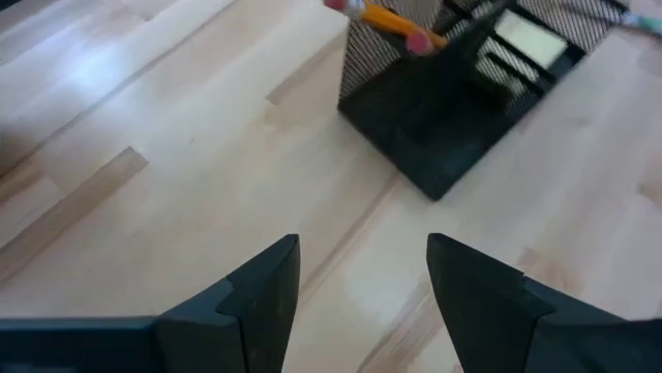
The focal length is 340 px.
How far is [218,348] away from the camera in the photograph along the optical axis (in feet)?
0.162

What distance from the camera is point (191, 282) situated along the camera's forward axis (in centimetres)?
21.2

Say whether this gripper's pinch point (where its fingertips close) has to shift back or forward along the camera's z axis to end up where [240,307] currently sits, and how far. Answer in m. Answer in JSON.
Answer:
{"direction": "back", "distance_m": 0.048}

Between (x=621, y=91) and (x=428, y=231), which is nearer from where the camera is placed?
(x=428, y=231)

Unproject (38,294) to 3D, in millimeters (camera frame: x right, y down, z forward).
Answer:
(-182, 65, 205)

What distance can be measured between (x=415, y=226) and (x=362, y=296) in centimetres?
6.0

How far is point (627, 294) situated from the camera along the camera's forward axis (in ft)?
0.723

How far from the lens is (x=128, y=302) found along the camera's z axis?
8.09 inches

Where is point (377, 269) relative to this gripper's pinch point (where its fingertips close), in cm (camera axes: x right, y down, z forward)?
(1.8, 3.3, 11.0)

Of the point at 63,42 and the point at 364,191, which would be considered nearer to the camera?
the point at 364,191

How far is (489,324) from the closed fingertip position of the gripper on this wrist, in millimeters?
46

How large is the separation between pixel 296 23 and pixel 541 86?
0.216 m

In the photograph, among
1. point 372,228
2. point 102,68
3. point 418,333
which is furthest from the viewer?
point 102,68

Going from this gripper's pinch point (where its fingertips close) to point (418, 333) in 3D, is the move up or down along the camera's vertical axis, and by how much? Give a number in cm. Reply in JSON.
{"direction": "down", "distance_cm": 6.9}

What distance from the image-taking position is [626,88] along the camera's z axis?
0.287 meters

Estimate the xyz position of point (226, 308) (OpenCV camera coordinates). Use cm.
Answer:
(-2.0, 2.2, 6.1)

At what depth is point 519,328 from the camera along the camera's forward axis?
6.1 cm

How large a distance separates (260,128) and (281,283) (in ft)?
0.631

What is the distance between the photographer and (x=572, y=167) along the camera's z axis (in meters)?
0.255

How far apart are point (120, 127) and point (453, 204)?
0.830 ft

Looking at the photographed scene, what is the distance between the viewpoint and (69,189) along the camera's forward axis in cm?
23.1

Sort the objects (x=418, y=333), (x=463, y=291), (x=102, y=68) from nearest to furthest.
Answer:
(x=463, y=291), (x=418, y=333), (x=102, y=68)

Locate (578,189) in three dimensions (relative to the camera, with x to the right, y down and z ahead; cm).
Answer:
(18.3, -0.1, 24.8)

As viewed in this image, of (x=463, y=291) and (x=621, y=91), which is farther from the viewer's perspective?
(x=621, y=91)

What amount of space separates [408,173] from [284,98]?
0.371ft

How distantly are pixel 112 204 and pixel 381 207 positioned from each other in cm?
18.6

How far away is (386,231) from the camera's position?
0.229m
